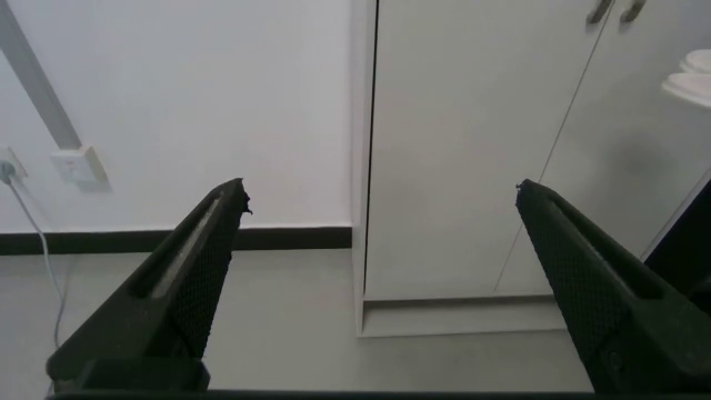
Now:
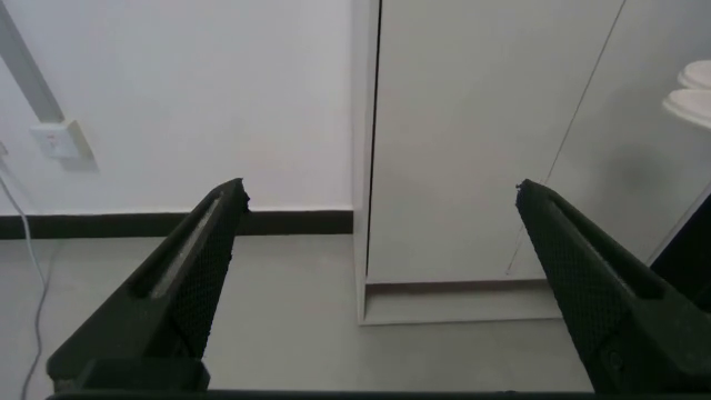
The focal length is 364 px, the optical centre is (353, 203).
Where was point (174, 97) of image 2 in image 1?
[185, 125]
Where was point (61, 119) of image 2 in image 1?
[79, 145]
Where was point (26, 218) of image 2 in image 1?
[43, 235]
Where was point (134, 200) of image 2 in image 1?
[146, 218]
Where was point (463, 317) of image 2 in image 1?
[455, 329]
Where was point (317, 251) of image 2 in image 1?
[318, 266]
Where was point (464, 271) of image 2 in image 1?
[455, 290]
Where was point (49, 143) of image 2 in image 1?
[67, 168]
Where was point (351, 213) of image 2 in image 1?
[350, 229]
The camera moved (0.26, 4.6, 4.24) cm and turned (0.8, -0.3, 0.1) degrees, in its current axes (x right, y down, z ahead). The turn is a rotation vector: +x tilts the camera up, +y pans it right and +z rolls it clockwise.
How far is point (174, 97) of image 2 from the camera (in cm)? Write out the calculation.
In image 1: (185, 125)
Lens distortion: small
Corrected for the turn = (185, 125) rotated by (-0.8, 0.3, -0.1) degrees = (188, 131)
Disparity in y = 131 - 97 = 34 px
Pixels from centre = 131 - 203 = -72 px
Depth = (focal length * move down - pixels from centre * move ahead) / disparity = (364 * 4.6 - (-72) * 4.24) / 34 = (1674.4 - (-305.28)) / 34 = 1979.68 / 34 = 58.2 cm
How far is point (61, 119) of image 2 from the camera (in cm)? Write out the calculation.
In image 1: (79, 145)
Lens distortion: small
Corrected for the turn = (79, 145) rotated by (-0.8, 0.3, -0.1) degrees = (82, 151)
Disparity in y = 151 - 119 = 32 px
Pixels from centre = 151 - 203 = -52 px
Depth = (focal length * move down - pixels from centre * move ahead) / disparity = (364 * 4.6 - (-52) * 4.24) / 32 = (1674.4 - (-220.48)) / 32 = 1894.88 / 32 = 59.2 cm
